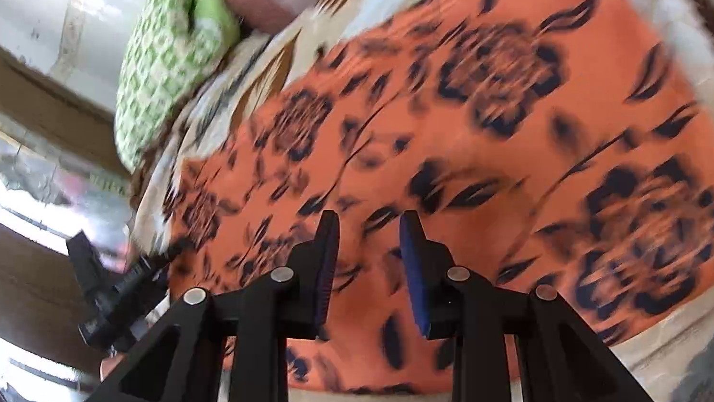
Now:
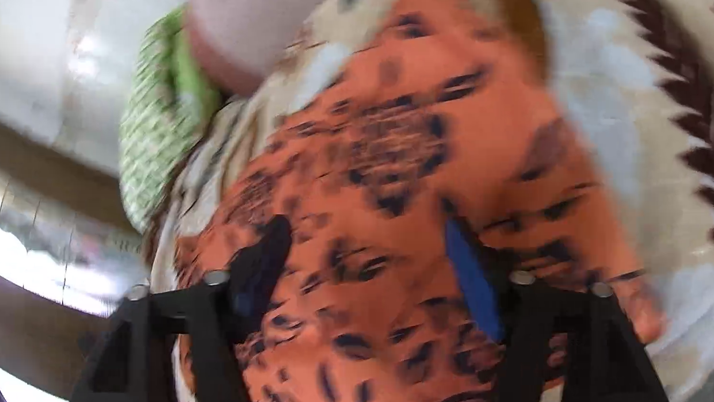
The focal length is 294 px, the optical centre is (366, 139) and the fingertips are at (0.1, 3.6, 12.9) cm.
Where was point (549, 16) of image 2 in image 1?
out of view
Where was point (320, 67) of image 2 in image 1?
[380, 0]
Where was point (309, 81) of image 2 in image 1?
[366, 12]
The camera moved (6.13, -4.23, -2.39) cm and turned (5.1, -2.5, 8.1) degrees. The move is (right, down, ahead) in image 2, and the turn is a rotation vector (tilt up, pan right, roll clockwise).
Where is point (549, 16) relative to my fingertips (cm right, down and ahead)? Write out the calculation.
Same point in image 1: out of view, so can't triangulate
Estimated depth: about 15.0 cm
Right of the camera: about 11.8 cm
Down from the camera: about -8.0 cm
Offset = (right, down, depth) - fingertips = (11.8, -8.0, 15.0) - (0.1, 3.6, 12.9) = (11.7, -11.6, 2.1) cm
If I closed now, would that point be between the fingertips? no
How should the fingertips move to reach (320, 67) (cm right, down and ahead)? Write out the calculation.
Same point in image 1: (380, 0)
Lens distortion: small
With the camera's turn undone = (380, 0) rotated by (-5.1, 2.5, -8.1) degrees = (375, 29)
Parallax in x = 375 - 320 = 55 px
Pixels from centre = 375 - 366 = 9 px
Depth = (focal length * move right - pixels from centre * move ahead) / parallax = (294 * 6.13 - 9 * (-2.39)) / 55 = (1802.22 - (-21.51)) / 55 = 1823.73 / 55 = 33.2 cm
Right of the camera: about -5.3 cm
Down from the camera: about -8.4 cm
Offset = (right, down, depth) - fingertips = (-5.3, -8.4, 33.2) - (0.1, 3.6, 12.9) = (-5.4, -12.0, 20.3) cm
If I closed now, would that point be between the fingertips? no
